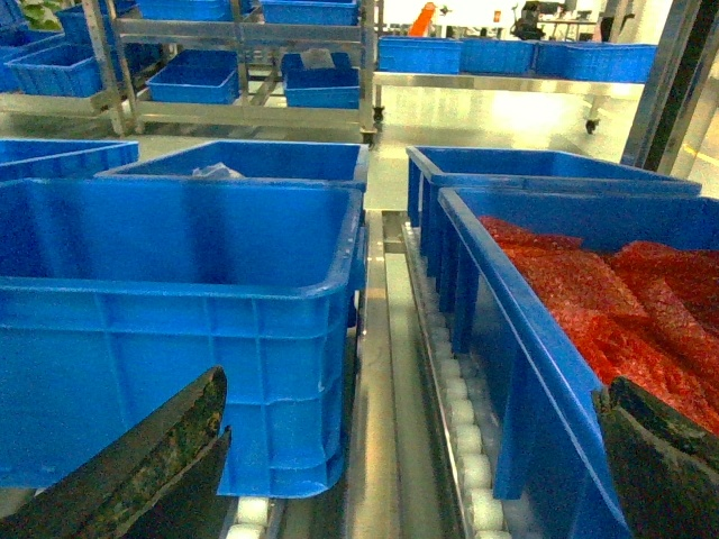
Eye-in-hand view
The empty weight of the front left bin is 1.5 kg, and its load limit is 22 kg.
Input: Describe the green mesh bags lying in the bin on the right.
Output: The mesh bags in the bin on the right are red, not green.
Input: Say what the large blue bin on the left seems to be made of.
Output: Plastic
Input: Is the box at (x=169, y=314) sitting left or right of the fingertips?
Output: left
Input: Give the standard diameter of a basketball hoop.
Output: 18 inches (about 46 cm)
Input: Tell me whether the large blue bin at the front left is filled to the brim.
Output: No, it is not filled to the brim.
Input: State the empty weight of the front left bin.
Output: 1.5 kg
